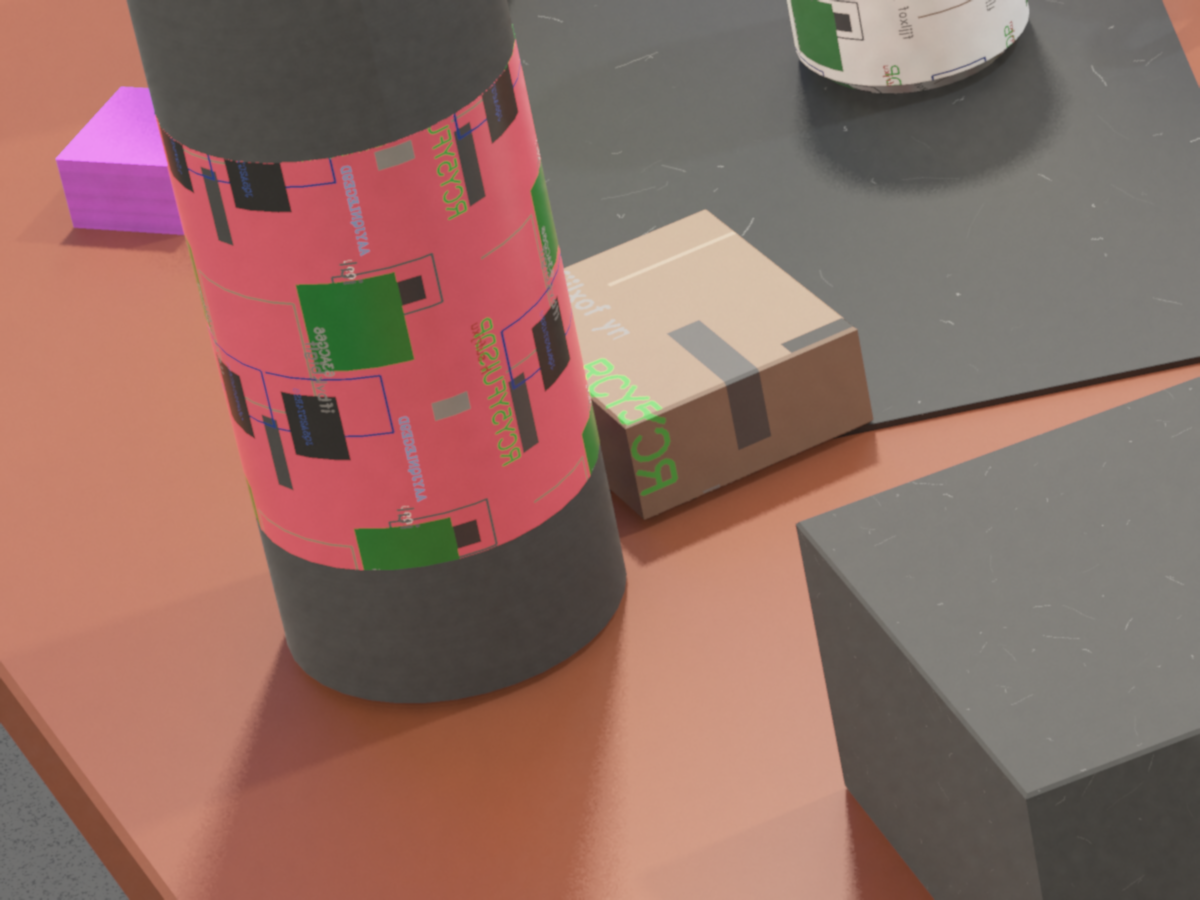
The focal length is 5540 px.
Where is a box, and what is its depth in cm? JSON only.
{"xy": [707, 362], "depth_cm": 142.3}
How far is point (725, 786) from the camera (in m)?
1.32
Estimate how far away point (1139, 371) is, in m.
1.44
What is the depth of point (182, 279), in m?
1.57
